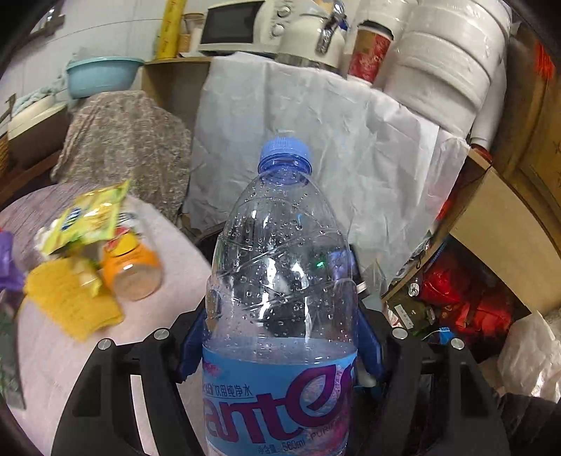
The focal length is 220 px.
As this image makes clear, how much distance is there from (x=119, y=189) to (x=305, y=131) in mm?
393

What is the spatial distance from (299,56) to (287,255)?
53.2 cm

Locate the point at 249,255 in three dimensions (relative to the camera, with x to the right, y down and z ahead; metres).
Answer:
(-0.012, 0.008, 0.080)

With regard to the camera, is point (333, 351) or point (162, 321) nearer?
point (333, 351)

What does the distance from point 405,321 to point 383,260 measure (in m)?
0.351

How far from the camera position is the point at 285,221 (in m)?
0.088

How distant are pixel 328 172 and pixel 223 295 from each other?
425mm

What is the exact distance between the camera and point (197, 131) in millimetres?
629

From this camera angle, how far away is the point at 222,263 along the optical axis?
8.2 centimetres

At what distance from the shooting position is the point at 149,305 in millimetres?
177

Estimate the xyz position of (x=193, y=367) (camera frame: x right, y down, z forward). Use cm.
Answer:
(-3.7, 5.5, 7.1)

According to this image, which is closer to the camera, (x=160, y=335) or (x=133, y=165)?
(x=160, y=335)

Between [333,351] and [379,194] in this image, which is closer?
[333,351]

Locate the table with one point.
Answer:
(63, 365)

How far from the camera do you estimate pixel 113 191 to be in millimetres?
181

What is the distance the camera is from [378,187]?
408 mm

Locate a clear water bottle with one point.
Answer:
(280, 280)

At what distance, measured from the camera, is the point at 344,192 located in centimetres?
44.6

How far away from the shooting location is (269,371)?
0.192 feet
